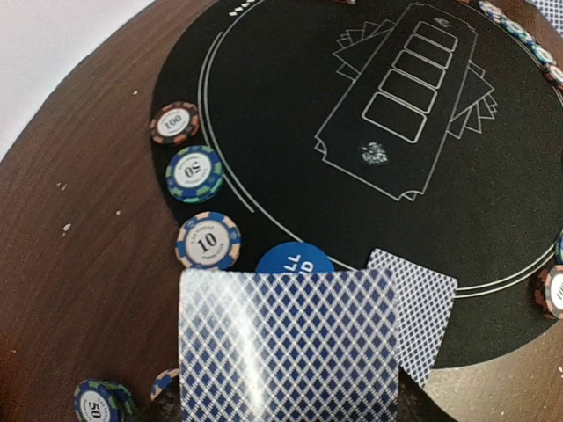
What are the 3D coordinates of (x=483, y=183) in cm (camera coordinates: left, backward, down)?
(-14.8, -19.2, -2.8)

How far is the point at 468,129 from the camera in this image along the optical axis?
0.207 metres

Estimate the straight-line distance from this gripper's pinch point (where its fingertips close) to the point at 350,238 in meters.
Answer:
0.106

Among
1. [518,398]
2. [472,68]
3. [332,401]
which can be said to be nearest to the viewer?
[332,401]

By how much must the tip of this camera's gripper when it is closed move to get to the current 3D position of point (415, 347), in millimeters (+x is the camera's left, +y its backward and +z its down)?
(-76, -65, 25)

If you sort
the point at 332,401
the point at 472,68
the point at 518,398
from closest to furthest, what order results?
the point at 332,401, the point at 518,398, the point at 472,68

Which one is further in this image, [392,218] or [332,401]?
[392,218]

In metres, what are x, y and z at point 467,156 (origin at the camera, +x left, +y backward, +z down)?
(-0.139, -0.199, -0.050)

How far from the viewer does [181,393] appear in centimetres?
6.3

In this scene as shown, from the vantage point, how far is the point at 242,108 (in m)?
0.219

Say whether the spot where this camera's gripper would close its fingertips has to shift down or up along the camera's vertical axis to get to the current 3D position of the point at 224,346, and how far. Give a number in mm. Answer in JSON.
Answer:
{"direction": "up", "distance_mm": 21}

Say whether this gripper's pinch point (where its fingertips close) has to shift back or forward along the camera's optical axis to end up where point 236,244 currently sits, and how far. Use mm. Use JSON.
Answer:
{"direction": "forward", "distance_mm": 81}

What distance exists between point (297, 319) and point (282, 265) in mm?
103

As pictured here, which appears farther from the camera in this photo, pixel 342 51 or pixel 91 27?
pixel 91 27

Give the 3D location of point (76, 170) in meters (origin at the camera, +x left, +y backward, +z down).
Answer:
(0.188, -0.214, -0.043)

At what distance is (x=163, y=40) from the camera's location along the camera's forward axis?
0.263 m

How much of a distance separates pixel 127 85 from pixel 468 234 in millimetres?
323

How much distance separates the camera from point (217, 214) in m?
0.181

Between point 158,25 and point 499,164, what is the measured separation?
0.381m

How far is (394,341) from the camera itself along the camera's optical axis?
69mm

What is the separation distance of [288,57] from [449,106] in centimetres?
14.7

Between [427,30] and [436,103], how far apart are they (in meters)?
0.114

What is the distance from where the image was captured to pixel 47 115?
242 mm

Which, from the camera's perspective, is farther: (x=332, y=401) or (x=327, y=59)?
(x=327, y=59)

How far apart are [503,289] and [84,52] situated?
50.5 centimetres

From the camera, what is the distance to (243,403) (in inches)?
2.54

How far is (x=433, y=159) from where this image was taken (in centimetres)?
19.9
